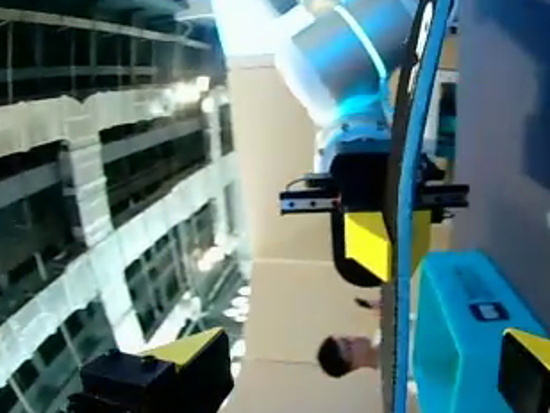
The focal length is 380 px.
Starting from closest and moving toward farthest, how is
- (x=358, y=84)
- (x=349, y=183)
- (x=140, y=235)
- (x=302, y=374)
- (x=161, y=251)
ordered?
(x=349, y=183)
(x=358, y=84)
(x=302, y=374)
(x=140, y=235)
(x=161, y=251)

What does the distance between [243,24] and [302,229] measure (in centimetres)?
150.5

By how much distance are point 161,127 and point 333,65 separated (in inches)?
261.91

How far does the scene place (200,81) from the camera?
7.125 m

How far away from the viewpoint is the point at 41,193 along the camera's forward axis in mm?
4332

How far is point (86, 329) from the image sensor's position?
15.349ft

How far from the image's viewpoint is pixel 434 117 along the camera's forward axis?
166.3cm

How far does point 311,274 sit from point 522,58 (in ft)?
8.086

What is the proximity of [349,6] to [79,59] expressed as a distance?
5.526 metres

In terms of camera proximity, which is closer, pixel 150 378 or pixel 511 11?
pixel 150 378

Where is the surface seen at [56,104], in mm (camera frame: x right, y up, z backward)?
(-2824, 1189, -4056)

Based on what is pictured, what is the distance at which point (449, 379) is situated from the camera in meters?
0.729

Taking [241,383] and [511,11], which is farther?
[241,383]

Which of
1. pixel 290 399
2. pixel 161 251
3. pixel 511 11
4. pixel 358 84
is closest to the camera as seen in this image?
pixel 358 84

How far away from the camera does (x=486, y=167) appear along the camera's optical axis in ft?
2.272

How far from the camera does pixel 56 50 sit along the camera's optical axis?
4221 millimetres

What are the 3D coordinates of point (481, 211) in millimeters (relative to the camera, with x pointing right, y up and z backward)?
(443, -14, -731)

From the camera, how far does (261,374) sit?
2396mm

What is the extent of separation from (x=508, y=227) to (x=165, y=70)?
691.6 cm

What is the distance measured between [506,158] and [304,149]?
1.928 metres

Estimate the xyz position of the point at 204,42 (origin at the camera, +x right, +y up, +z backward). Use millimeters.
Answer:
(-1539, 3197, -6971)

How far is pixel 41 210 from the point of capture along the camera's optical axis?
4.359 m

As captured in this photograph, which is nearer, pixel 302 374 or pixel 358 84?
pixel 358 84
